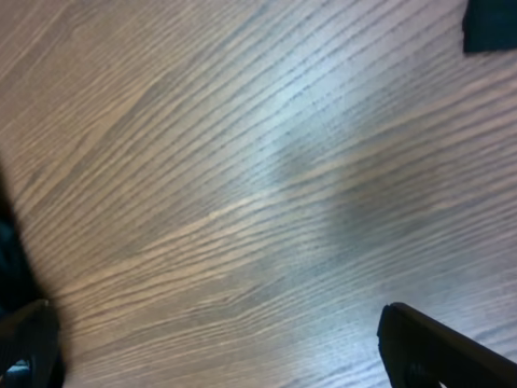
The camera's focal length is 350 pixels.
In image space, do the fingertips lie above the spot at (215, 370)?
Yes.
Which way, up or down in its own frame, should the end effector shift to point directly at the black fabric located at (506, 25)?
Up.
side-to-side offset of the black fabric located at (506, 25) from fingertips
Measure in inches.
6.9 in to the right.
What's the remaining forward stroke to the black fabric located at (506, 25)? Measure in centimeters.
16.3 cm.
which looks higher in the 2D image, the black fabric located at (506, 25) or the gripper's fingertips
The black fabric located at (506, 25).
